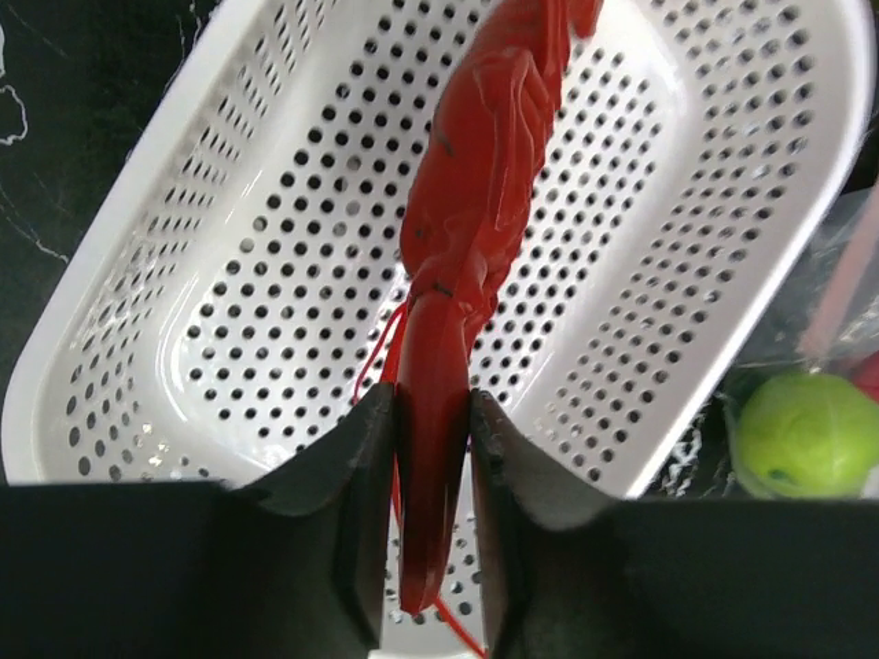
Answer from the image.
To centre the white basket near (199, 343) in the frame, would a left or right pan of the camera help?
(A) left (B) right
(A)
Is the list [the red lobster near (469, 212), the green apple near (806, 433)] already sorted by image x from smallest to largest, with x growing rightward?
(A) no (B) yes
(B)
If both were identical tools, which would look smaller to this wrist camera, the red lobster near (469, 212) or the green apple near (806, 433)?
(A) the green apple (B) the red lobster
(A)
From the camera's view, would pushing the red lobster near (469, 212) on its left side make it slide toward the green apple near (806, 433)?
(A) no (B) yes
(B)
